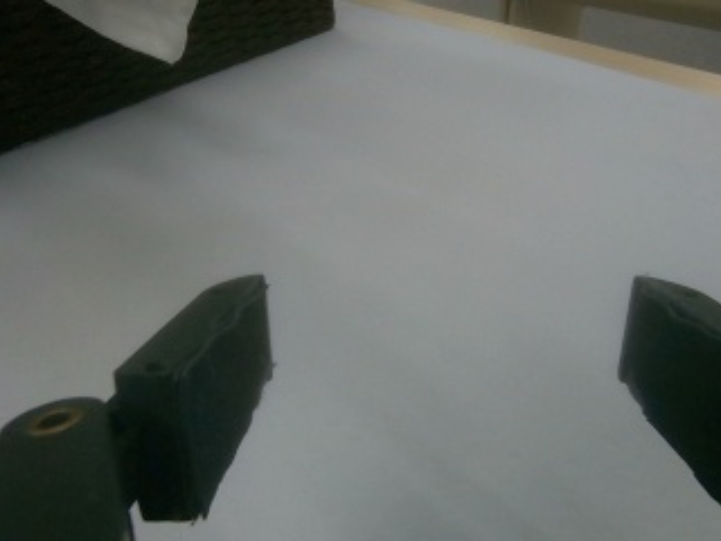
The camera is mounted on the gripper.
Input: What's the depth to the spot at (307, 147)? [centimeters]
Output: 33.3 cm.
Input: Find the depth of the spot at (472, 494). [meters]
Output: 0.161 m.
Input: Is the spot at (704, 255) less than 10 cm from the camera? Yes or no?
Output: No.
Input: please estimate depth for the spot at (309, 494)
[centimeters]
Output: 16.8 cm.
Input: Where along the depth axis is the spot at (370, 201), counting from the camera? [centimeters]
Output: 28.4 cm.
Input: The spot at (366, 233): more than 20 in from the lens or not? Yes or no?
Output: No.
